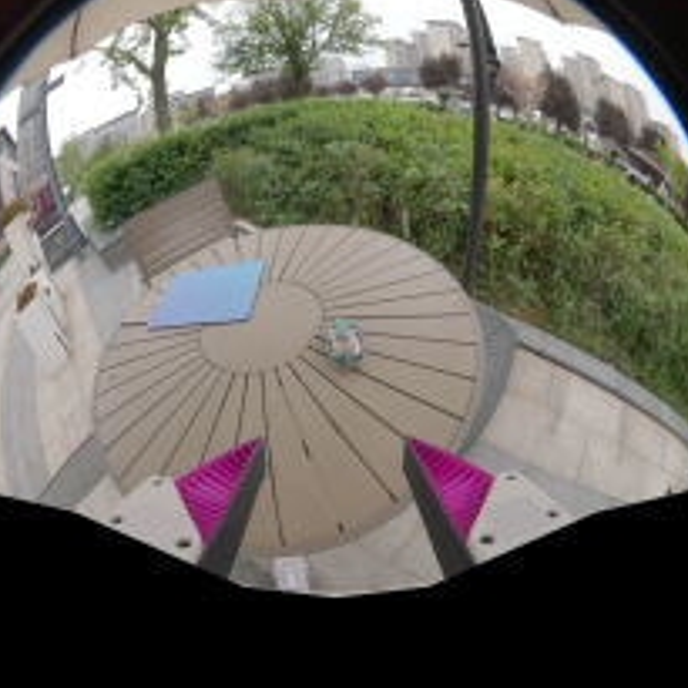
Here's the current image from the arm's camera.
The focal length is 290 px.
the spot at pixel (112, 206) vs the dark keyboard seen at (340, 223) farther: Not in the image
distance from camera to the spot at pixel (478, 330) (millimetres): 471
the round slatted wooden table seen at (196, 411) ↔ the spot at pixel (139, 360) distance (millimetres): 204
